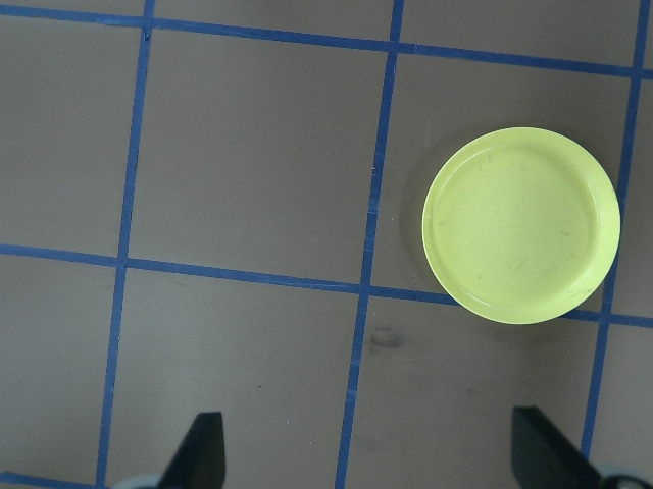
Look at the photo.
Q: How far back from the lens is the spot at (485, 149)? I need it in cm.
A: ~45.1 centimetres.
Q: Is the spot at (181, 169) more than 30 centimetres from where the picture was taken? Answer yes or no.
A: Yes.
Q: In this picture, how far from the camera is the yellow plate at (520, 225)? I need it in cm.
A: ~45.7 centimetres.
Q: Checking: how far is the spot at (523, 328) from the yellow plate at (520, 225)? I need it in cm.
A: ~10.2 centimetres.
